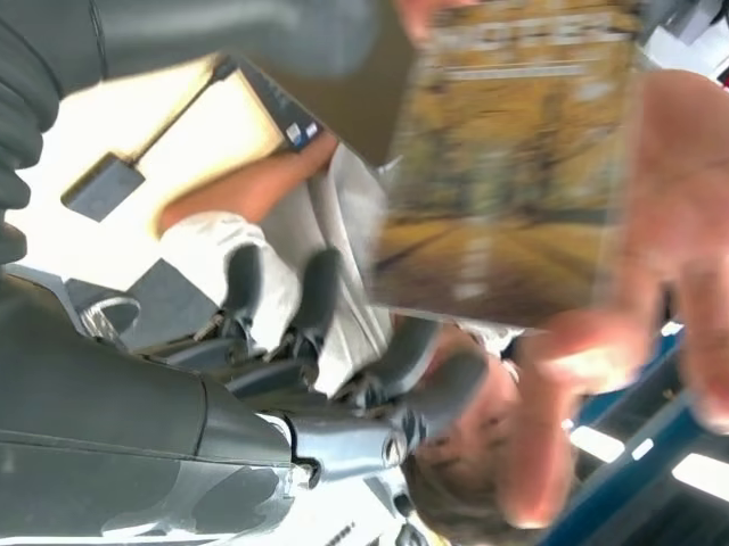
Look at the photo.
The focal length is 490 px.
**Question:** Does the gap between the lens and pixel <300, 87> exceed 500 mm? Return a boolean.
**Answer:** false

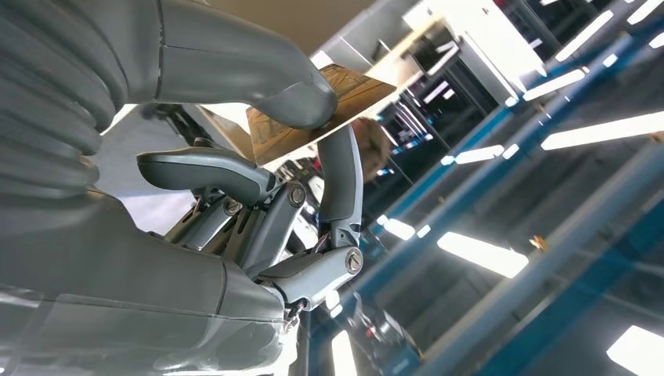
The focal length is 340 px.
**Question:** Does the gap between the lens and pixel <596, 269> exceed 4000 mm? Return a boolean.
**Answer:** false

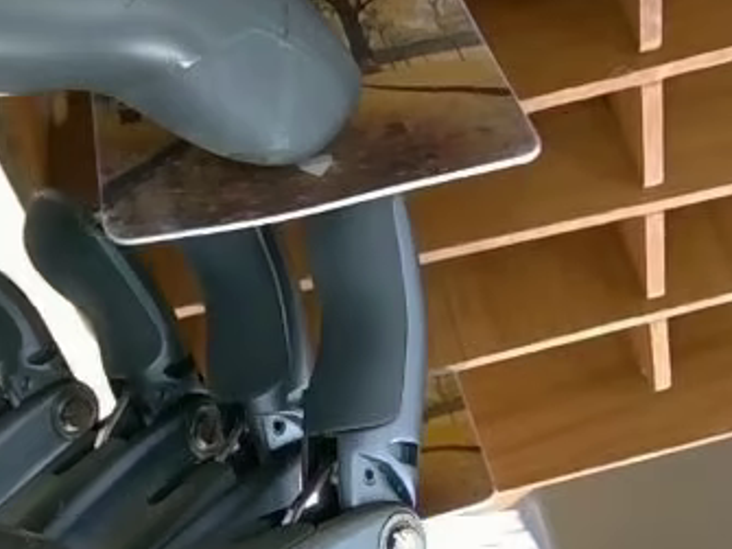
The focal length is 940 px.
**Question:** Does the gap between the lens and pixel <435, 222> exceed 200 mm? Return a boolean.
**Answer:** false

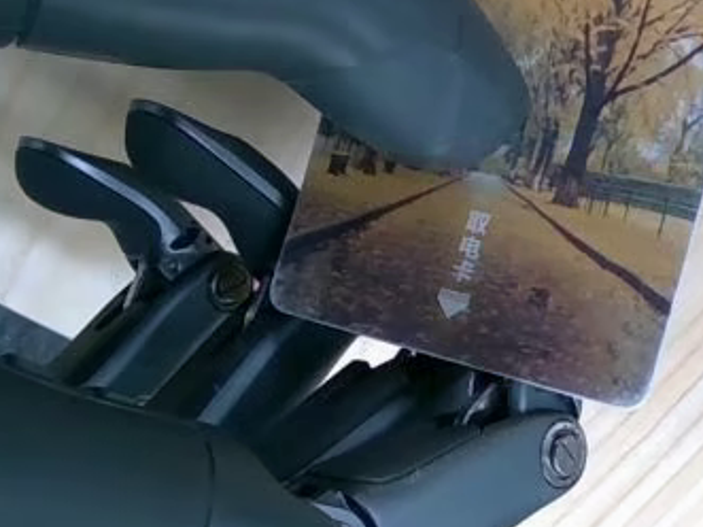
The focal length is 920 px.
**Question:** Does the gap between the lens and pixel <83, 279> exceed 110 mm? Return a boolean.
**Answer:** true

